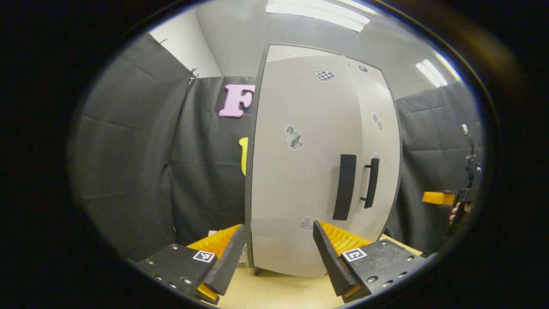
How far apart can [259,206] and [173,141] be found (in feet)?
2.794

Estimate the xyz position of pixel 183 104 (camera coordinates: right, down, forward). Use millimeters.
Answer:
(-724, -470, 835)

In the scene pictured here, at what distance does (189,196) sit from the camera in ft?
2.568

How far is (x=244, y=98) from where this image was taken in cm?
95.9

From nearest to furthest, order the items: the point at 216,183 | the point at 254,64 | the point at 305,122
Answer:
the point at 305,122 < the point at 216,183 < the point at 254,64

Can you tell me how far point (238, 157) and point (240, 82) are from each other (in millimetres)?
723

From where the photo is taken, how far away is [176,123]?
0.804m

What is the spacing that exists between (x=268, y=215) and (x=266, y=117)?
298 millimetres

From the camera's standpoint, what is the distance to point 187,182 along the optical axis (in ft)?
2.588

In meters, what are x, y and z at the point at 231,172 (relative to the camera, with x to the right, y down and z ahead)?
(-0.288, 0.118, 0.884)

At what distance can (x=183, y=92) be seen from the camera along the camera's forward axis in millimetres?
815

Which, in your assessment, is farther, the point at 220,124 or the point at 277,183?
the point at 220,124

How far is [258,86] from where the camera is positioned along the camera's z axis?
371mm

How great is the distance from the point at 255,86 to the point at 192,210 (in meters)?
0.955

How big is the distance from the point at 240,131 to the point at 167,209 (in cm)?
83.5

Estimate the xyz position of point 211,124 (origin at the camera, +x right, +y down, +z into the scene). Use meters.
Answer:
(-0.456, -0.267, 0.892)

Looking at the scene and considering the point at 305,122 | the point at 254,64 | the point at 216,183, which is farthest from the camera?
the point at 254,64

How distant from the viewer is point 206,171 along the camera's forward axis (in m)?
0.843

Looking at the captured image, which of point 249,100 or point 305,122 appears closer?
point 305,122

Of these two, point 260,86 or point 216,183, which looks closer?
point 260,86

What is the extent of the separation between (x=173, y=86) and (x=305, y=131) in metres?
1.063

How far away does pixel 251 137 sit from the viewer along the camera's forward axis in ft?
1.198

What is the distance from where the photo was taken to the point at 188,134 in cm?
82.9
